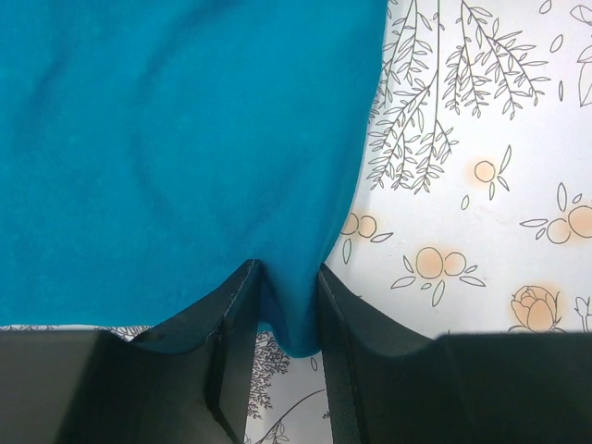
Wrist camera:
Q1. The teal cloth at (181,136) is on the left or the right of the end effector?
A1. Left.

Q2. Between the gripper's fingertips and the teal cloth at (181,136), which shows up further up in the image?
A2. The teal cloth at (181,136).

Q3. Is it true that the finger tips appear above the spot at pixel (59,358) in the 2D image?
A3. Yes.

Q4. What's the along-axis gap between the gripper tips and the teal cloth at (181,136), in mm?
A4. 45 millimetres.

